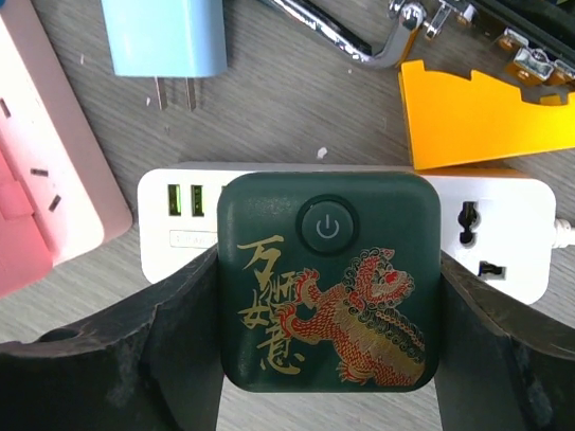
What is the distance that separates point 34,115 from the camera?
0.627ft

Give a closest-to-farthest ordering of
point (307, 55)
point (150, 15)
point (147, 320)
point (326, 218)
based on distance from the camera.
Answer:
point (147, 320), point (326, 218), point (150, 15), point (307, 55)

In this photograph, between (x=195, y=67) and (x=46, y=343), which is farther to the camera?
(x=195, y=67)

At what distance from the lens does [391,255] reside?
109 millimetres

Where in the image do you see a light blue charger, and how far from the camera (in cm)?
[161,13], 16.8 cm

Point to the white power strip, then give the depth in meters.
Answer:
(497, 233), 0.162 meters

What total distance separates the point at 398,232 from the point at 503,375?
4.3 cm

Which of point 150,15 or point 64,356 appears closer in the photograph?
point 64,356

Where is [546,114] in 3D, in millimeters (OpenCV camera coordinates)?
(90, -35, 149)

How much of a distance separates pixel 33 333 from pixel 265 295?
7.27 inches

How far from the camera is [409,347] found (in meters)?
0.110

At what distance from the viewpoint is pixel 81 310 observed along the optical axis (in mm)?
238

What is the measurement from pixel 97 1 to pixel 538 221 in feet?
0.665

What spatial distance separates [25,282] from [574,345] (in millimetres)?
181

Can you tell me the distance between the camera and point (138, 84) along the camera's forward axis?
0.209 meters

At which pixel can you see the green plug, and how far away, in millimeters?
(328, 279), 110 millimeters

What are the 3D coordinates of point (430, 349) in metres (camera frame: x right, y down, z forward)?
(0.035, 0.033, 0.110)

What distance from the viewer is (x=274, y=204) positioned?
0.366ft

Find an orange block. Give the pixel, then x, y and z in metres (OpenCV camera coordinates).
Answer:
(493, 112), at (0.072, -0.036, 0.152)

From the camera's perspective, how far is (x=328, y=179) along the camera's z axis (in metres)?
0.111

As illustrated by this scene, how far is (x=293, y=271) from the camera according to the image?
0.365 feet
